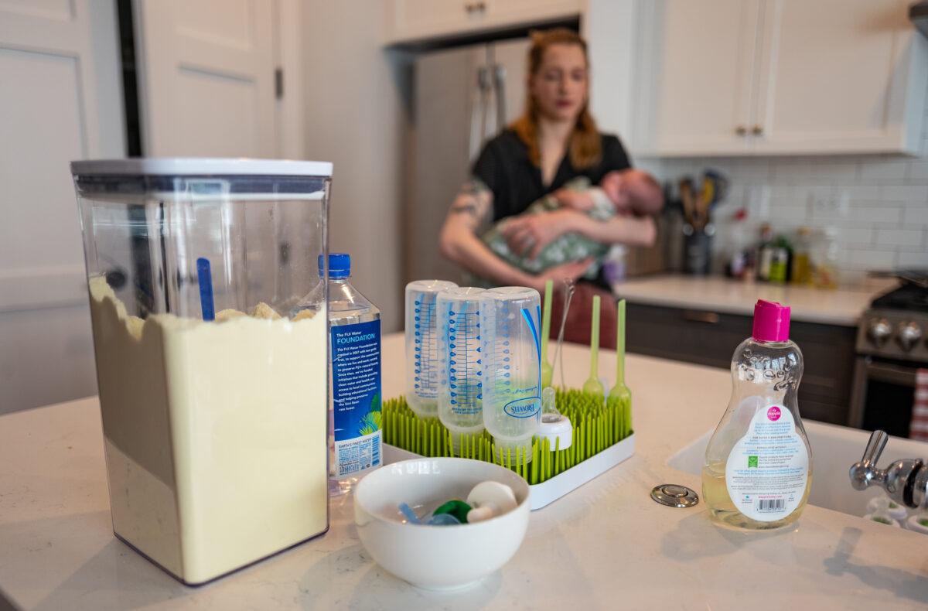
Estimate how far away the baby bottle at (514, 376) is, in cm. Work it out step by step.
Edges: (510, 287), (509, 466)
Actual size ≈ 21.2 cm
Apparent size = √((510 − 509)² + (466 − 287)²) = 179 px
Focal length ≈ 680 px
Depth = focal length × actual size / apparent size = 680 × 21.2 / 179 = 80.5 cm
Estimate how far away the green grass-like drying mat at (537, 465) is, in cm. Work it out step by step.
Edges: (381, 441), (633, 428)
Actual size ≈ 33.6 cm
Apparent size = √((633 − 381)² + (441 − 428)²) = 252 px
Depth = focal length × actual size / apparent size = 680 × 33.6 / 252 = 90.7 cm
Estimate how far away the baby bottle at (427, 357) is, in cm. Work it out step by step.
Edges: (436, 279), (414, 414)
Actual size ≈ 18.4 cm
Apparent size = √((436 − 414)² + (414 − 279)²) = 137 px
Depth = focal length × actual size / apparent size = 680 × 18.4 / 137 = 91.3 cm
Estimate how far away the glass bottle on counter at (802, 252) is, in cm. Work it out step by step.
Edges: (803, 227), (800, 284)
Actual size ≈ 24.0 cm
Apparent size = √((803 − 800)² + (284 − 227)²) = 57 px
Depth = focal length × actual size / apparent size = 680 × 24.0 / 57 = 286.3 cm
